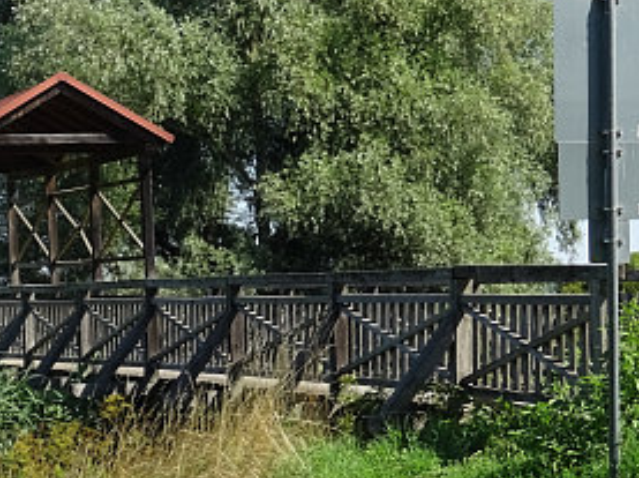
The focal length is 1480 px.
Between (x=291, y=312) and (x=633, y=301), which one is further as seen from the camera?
(x=291, y=312)

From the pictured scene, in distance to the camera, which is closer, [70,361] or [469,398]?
[469,398]

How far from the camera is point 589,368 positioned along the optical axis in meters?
11.2

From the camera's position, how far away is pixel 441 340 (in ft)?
41.2

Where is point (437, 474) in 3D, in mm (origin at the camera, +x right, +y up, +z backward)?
(861, -1723, -10820)

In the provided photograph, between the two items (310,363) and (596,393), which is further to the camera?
(310,363)

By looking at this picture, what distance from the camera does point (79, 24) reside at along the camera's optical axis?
1223 inches

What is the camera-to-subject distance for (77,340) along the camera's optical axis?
19771mm

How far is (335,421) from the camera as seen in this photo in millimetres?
13075

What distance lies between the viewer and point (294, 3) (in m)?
32.2

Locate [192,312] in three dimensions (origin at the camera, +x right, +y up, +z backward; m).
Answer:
(-1.46, -0.85, -16.97)

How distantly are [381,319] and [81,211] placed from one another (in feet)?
67.8

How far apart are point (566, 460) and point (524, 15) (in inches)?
1004

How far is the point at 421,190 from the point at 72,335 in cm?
1296

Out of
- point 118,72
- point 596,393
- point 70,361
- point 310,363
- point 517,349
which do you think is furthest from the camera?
point 118,72

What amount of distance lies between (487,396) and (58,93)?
12.7 metres

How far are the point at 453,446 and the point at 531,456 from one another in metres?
1.65

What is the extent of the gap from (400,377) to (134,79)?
1899 cm

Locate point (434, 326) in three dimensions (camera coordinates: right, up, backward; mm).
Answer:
(992, -754, -12726)

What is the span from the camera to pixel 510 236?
33.6 m

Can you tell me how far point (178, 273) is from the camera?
3295 centimetres

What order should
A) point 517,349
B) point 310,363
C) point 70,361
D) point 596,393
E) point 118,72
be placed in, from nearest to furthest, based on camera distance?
1. point 596,393
2. point 517,349
3. point 310,363
4. point 70,361
5. point 118,72

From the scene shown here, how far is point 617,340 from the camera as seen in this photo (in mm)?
9397
